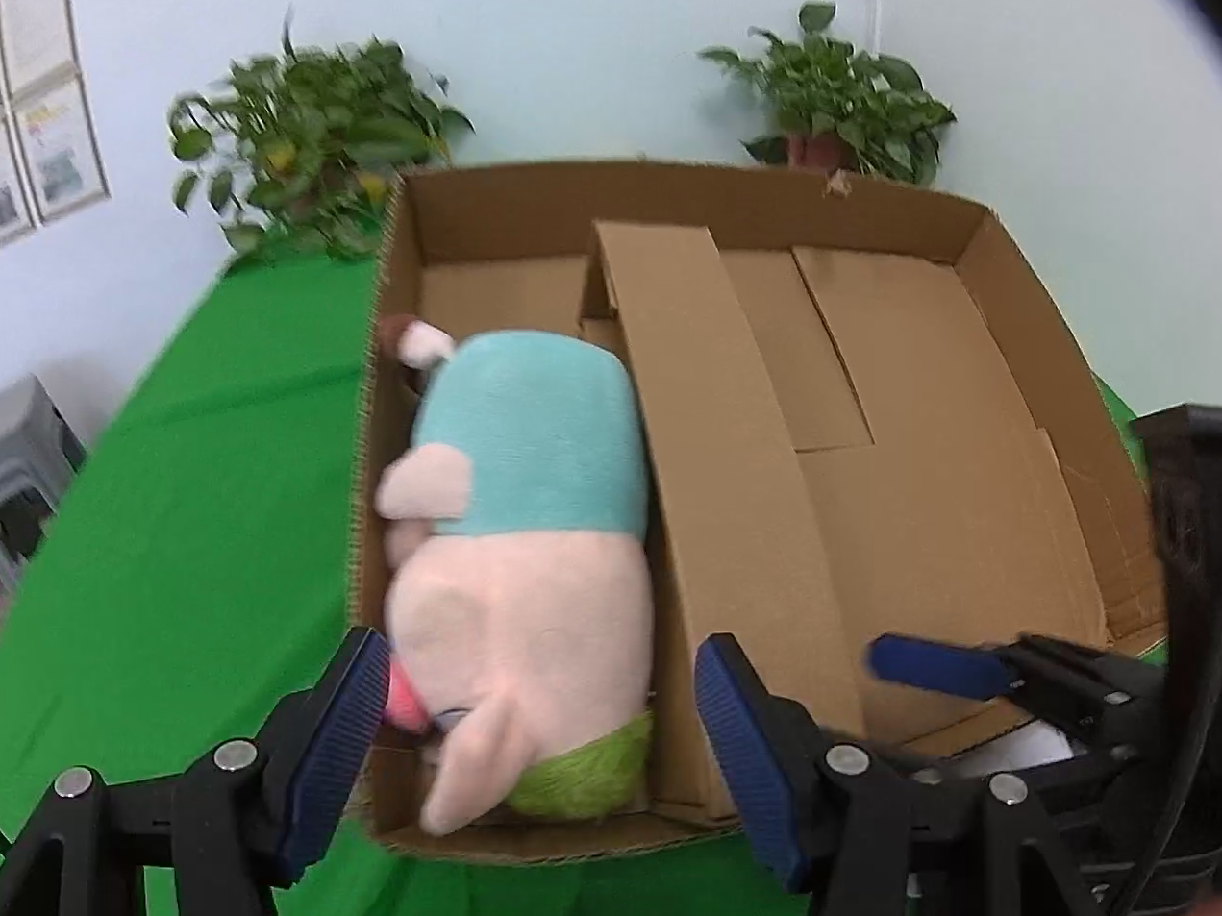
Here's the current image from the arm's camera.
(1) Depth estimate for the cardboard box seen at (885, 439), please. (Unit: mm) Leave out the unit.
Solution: 324
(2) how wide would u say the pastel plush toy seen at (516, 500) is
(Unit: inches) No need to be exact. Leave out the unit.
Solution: 3
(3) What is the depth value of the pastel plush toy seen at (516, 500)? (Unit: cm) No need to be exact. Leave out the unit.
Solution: 19
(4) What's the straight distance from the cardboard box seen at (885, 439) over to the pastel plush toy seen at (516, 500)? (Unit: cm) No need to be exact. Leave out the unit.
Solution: 26
